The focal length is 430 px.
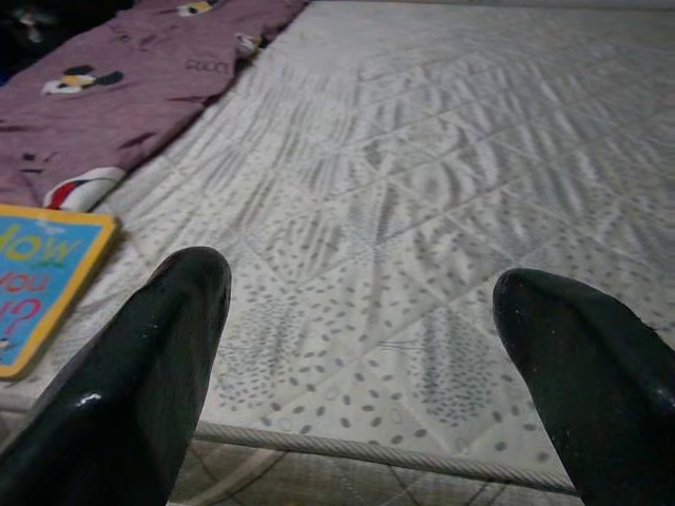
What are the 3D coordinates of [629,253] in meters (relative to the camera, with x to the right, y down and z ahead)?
(0.291, 0.001, 0.426)

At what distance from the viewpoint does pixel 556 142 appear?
599mm

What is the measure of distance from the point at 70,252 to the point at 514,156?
53.5cm

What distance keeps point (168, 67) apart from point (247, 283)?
0.590m

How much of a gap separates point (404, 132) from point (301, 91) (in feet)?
0.748

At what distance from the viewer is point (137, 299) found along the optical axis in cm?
7.3

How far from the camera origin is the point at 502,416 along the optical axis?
0.301 metres

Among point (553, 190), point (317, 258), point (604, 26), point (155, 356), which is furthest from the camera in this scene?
point (604, 26)

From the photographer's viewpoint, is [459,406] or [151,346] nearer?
[151,346]

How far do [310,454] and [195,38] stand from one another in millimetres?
887

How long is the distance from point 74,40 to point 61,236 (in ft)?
2.334

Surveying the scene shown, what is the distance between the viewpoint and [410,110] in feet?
2.238

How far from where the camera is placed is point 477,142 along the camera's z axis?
59.9cm

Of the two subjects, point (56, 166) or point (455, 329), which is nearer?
point (455, 329)

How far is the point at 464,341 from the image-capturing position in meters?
0.349

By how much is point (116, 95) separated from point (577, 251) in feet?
2.374

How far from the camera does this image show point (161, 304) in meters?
0.071

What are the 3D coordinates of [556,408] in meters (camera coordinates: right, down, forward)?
(0.040, 0.029, 0.079)

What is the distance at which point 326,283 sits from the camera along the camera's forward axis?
1.315 feet

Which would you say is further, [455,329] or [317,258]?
[317,258]

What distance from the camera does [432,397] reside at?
1.025 feet

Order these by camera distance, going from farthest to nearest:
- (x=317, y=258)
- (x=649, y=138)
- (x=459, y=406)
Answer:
1. (x=649, y=138)
2. (x=317, y=258)
3. (x=459, y=406)

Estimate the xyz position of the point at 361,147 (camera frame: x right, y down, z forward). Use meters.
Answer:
(0.031, -0.147, 0.593)
